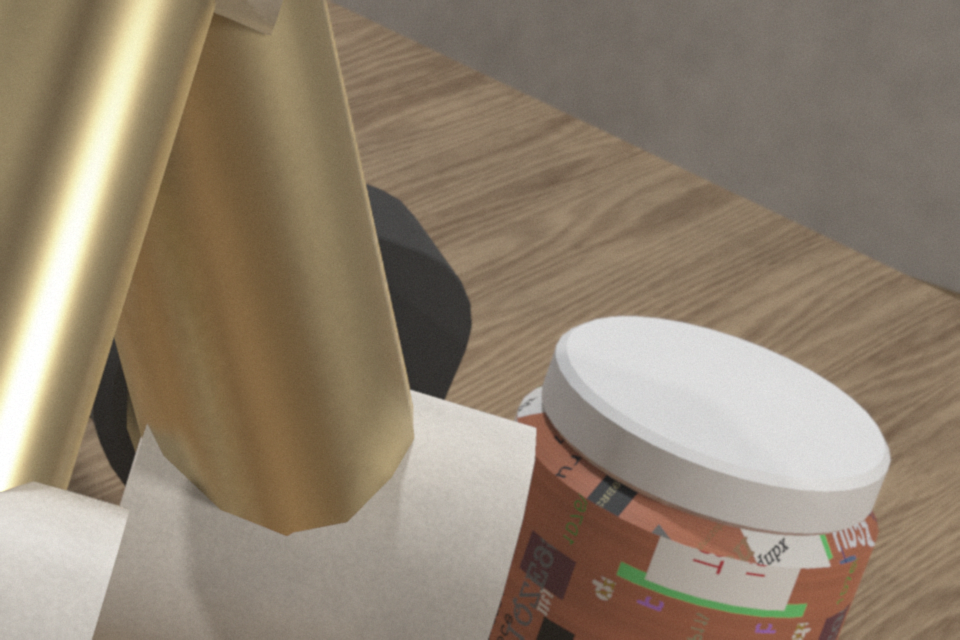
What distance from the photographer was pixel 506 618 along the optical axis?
2.810 feet

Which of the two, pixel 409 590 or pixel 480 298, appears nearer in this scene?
pixel 409 590

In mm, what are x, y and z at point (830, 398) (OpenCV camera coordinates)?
(83, 19, 883)

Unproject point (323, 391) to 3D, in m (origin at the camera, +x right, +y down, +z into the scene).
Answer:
(-0.023, 0.010, 0.534)

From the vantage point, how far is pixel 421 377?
69.9 cm

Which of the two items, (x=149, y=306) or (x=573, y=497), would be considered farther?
(x=573, y=497)

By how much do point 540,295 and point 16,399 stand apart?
2.490 feet

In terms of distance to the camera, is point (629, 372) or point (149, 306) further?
point (629, 372)

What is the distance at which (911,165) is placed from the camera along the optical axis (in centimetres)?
403.2

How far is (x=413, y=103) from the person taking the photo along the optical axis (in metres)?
1.344

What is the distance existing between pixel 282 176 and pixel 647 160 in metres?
0.860

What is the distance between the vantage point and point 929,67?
399.2 centimetres

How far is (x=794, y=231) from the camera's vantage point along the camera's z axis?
1346 millimetres

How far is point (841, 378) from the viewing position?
122.5 centimetres

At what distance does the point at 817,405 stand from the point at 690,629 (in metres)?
0.071

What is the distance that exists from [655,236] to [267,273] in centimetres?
78.1

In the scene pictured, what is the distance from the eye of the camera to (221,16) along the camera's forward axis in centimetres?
49.5

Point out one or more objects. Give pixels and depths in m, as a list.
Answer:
- jar [689, 492]: 0.830 m
